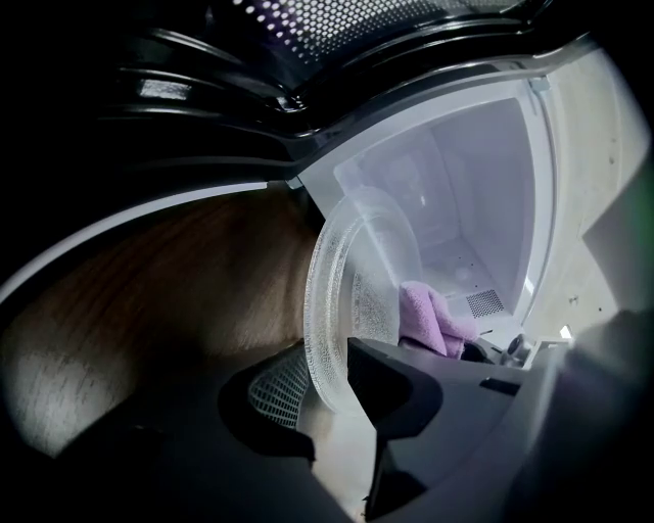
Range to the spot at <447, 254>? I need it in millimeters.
The depth is 320 mm.
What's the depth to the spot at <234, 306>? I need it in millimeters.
Roughly 74 mm from the viewpoint.
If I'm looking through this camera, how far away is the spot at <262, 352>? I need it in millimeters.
Approximately 80 mm.
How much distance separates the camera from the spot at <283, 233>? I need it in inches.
It's roughly 4.8 in from the lens.
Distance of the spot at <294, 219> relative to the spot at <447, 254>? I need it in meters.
~0.369 m
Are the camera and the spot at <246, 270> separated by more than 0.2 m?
Nope
